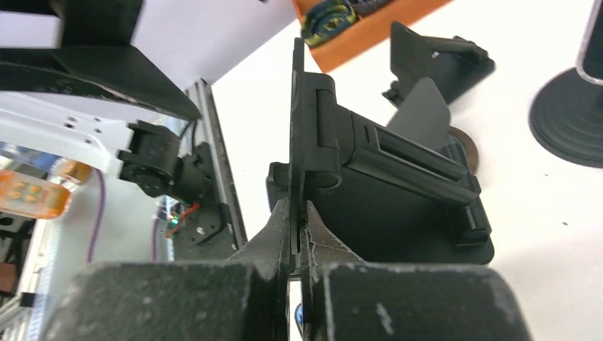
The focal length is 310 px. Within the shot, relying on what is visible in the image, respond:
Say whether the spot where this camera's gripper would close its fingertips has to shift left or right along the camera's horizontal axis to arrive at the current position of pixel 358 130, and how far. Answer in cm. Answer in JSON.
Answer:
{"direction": "right", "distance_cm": 2.5}

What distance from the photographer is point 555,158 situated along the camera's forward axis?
11.43 inches

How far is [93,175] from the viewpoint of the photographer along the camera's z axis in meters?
0.76

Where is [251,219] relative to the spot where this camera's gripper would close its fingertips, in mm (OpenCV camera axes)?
(-68, 52, 294)

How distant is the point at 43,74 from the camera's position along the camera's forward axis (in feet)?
0.55

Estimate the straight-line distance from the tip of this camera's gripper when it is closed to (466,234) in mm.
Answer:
91

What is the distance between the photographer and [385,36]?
46.9 cm

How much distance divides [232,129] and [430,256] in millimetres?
460

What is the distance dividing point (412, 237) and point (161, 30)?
25.58 inches

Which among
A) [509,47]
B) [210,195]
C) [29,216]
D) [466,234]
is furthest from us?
[29,216]

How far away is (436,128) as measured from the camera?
10.44 inches

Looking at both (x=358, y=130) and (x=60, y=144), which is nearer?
(x=358, y=130)

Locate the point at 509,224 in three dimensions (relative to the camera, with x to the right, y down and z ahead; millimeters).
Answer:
(196, 49, 285)

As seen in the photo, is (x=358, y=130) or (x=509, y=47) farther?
(x=509, y=47)

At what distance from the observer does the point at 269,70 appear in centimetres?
58.8

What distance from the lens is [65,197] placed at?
0.74 meters

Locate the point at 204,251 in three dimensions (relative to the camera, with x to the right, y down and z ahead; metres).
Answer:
(-0.142, 0.119, 0.456)

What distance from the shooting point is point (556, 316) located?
0.793ft

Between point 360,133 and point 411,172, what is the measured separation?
0.102 feet

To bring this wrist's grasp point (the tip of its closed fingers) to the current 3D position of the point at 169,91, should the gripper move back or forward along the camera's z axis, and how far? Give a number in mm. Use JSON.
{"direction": "forward", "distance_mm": 63}

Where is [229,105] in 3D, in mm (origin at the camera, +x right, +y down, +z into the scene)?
(-139, -130, 603)

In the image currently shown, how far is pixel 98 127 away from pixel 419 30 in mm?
460

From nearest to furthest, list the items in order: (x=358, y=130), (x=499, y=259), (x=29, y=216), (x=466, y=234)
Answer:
(x=358, y=130), (x=466, y=234), (x=499, y=259), (x=29, y=216)

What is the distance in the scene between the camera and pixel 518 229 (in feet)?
0.92

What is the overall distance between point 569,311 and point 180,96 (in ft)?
1.11

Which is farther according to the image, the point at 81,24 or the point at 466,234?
the point at 81,24

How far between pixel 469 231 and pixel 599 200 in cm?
19.7
